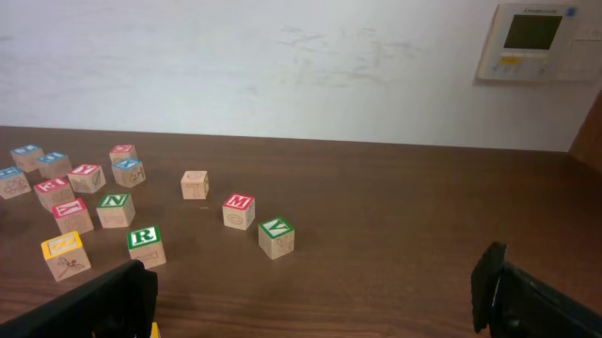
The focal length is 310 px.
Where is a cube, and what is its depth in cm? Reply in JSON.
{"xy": [145, 244], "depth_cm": 30.6}
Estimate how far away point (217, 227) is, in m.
0.378
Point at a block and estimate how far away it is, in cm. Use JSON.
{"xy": [63, 252], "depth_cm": 29.3}
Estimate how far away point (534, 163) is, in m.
0.582
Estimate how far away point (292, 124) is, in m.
0.618
